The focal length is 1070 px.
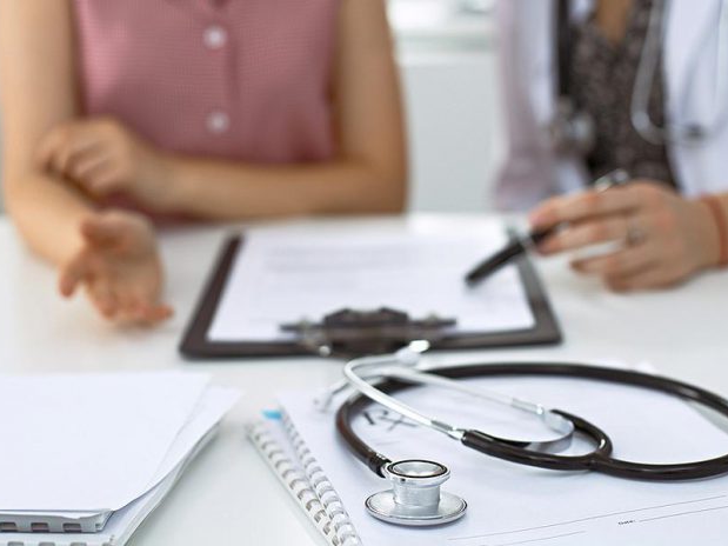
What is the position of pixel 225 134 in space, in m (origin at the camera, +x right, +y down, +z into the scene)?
(-0.18, -0.18, 1.36)

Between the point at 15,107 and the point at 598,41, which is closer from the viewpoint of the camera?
the point at 15,107

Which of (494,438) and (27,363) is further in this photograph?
(27,363)

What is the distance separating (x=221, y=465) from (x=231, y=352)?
0.19m

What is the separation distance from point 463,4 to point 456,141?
380mm

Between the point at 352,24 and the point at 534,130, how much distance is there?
1.22 ft

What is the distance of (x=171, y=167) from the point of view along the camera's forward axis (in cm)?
123

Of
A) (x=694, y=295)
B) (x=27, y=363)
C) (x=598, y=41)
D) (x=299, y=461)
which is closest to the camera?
(x=299, y=461)

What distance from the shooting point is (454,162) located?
8.31ft

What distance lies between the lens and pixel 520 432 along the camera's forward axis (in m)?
0.61

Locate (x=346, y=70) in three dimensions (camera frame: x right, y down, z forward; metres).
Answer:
(-0.02, -0.26, 1.40)

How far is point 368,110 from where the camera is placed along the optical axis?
139 cm

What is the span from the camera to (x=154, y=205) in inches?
48.2

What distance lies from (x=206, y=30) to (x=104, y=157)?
0.79ft

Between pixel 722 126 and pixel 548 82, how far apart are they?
292 mm

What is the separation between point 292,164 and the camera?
4.77 ft

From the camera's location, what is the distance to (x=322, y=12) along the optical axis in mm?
1349

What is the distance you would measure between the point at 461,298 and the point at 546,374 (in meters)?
0.22

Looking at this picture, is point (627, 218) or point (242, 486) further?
point (627, 218)

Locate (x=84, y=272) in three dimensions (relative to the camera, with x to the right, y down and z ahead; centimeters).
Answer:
(-24, 0, 93)

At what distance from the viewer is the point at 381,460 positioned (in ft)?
1.80

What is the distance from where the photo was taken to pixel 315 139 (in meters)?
1.45

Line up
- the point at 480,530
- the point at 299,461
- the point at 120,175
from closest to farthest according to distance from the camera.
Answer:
the point at 480,530 < the point at 299,461 < the point at 120,175
